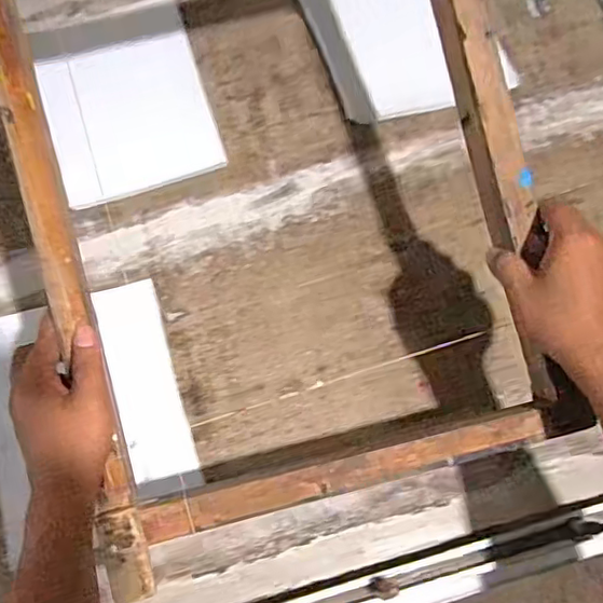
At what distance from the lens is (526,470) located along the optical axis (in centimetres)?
66.3

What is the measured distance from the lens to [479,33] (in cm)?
54.5

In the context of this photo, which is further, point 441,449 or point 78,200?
point 78,200

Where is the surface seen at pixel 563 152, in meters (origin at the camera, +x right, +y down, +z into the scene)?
(0.306, -0.173, 0.802)

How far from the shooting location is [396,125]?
2.627 feet

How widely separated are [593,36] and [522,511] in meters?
0.592

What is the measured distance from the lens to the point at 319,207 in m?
0.773

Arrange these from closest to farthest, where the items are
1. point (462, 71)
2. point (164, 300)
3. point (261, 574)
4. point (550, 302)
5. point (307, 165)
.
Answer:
point (550, 302) → point (462, 71) → point (261, 574) → point (164, 300) → point (307, 165)

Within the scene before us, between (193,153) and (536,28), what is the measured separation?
0.460 meters

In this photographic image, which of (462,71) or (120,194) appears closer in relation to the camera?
(462,71)

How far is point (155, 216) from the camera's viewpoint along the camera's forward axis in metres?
0.754

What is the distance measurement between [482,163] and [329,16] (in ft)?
1.233

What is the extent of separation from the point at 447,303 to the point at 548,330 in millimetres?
248

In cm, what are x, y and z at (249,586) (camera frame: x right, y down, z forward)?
(-5.2, 28.5, 61.6)

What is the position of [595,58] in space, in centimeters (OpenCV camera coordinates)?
(35.6, -29.4, 84.3)

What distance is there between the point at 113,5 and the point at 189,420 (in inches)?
22.54

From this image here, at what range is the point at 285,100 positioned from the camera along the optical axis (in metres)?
0.812

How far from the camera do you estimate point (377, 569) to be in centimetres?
59.2

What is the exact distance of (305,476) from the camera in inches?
19.31

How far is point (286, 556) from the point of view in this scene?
0.629 metres

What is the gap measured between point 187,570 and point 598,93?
2.382ft

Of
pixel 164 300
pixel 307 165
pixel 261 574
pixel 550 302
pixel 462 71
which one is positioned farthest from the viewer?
pixel 307 165

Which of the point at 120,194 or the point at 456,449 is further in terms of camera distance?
the point at 120,194
